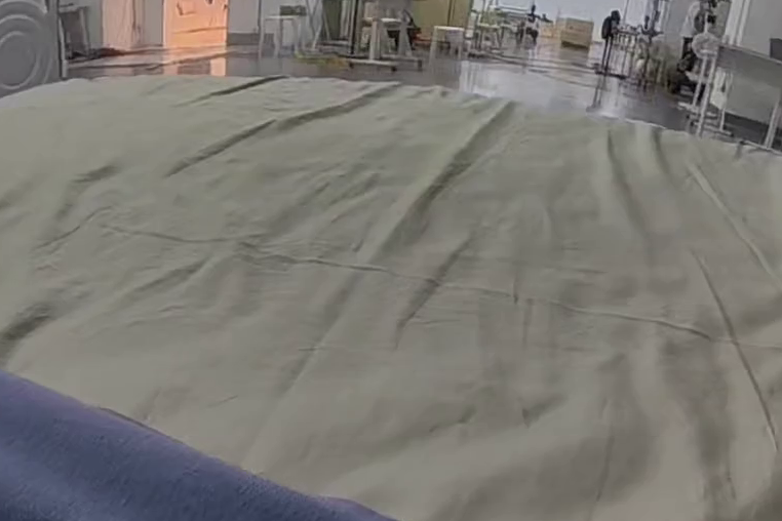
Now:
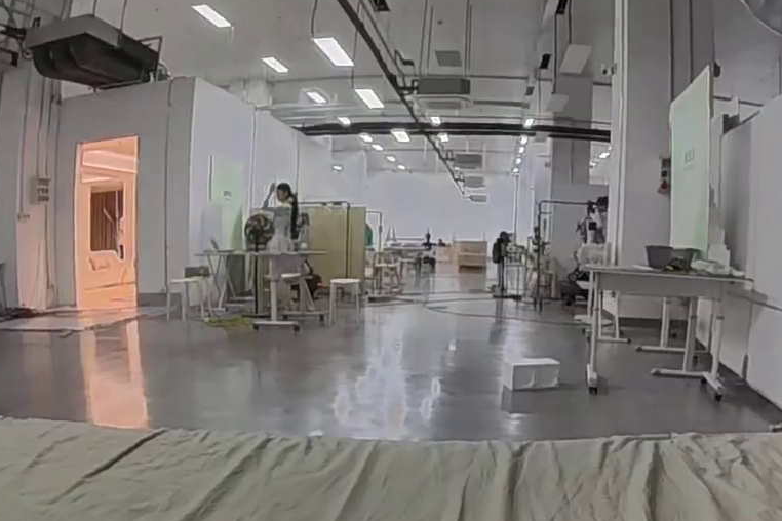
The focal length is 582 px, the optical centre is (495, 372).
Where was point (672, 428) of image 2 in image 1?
hidden
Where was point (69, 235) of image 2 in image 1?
out of view
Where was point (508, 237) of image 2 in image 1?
[619, 17]
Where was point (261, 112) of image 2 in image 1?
out of view
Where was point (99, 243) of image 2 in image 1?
out of view
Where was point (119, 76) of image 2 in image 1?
out of view
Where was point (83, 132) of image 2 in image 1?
out of view
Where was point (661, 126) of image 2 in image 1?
out of view
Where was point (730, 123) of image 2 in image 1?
out of view
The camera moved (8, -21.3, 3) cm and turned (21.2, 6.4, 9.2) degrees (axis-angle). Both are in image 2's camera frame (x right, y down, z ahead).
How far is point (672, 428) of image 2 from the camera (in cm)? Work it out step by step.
Match in image 1: hidden, so can't triangulate
Estimated depth ≈ 274.9 cm
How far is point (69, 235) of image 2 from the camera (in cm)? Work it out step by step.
Match in image 1: out of view, so can't triangulate
Estimated depth ≈ 610.5 cm
